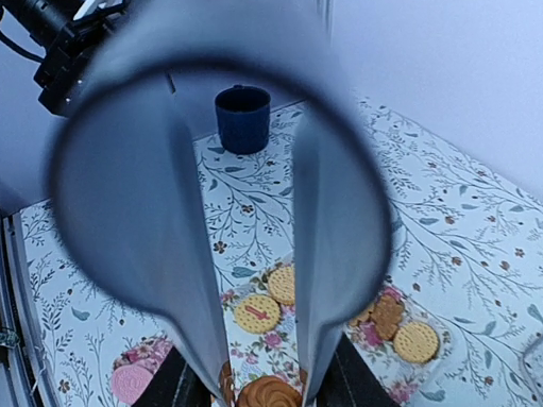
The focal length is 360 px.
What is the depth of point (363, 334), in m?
0.336
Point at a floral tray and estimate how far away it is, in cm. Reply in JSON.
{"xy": [270, 353], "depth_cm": 32.2}
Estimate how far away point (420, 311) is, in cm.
34.1
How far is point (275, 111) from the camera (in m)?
0.715
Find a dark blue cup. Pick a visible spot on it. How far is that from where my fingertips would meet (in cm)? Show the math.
Where the fingertips would meet: pixel (263, 339), depth ≈ 9.3 cm
Dark blue cup: pixel (247, 114), depth ≈ 54.6 cm
Ahead = object depth − fingertip depth = 54.6 − 9.3 = 45.3 cm
Right of the fingertips ≈ -1.9 cm
Down from the fingertips ≈ -11.3 cm
Straight-line distance = √(ahead² + right² + down²) = √(45.3² + (-1.9)² + (-11.3)²) = 46.7 cm
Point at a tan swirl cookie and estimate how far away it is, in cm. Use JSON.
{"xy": [258, 312], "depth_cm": 35.7}
